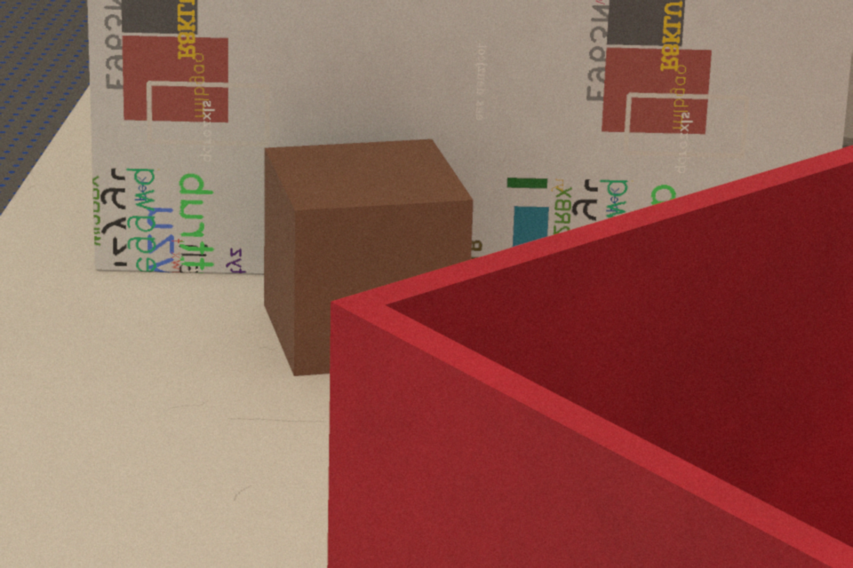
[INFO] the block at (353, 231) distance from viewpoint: 587 mm
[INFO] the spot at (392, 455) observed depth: 340 mm
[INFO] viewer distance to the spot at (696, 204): 380 mm
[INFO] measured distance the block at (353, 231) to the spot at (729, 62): 114 mm
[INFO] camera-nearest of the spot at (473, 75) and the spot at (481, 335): The spot at (481, 335)
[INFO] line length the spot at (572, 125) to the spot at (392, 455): 308 mm
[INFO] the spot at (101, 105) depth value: 635 mm
